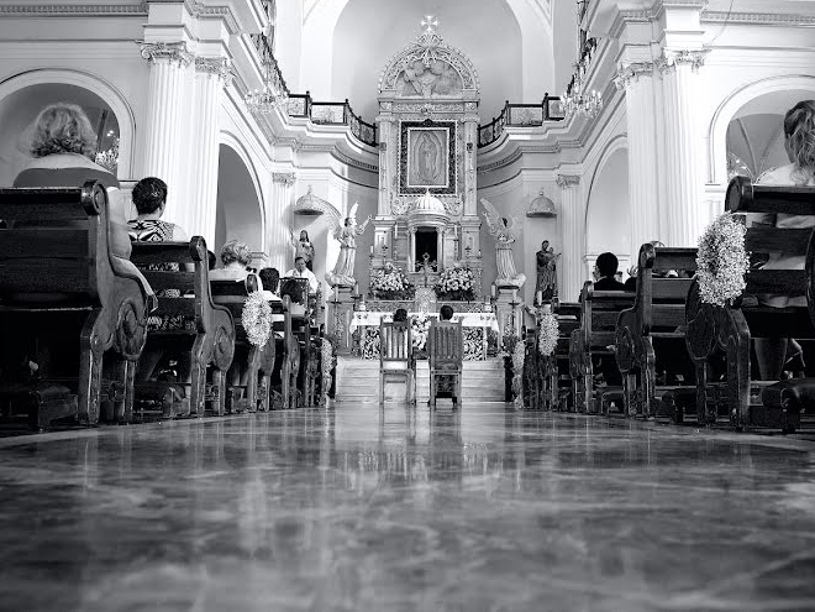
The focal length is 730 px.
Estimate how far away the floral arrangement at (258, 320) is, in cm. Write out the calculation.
Edges: (257, 291), (257, 348)
Physical size ≈ 36.8 cm
Size in the image = 348 - 291 = 57 px
Depth = focal length × physical size / size in the image = 730 × 36.8 / 57 = 471.3 cm
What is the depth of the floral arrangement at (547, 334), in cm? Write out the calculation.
Edges: (550, 312), (547, 356)
Physical size ≈ 37.4 cm
Size in the image = √((550 - 547)² + (356 - 312)²) = 44 px
Depth = focal length × physical size / size in the image = 730 × 37.4 / 44 = 620.5 cm
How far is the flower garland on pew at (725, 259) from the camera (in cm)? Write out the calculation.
Edges: (724, 211), (724, 306)
Physical size ≈ 36.0 cm
Size in the image = 306 - 211 = 95 px
Depth = focal length × physical size / size in the image = 730 × 36.0 / 95 = 276.6 cm
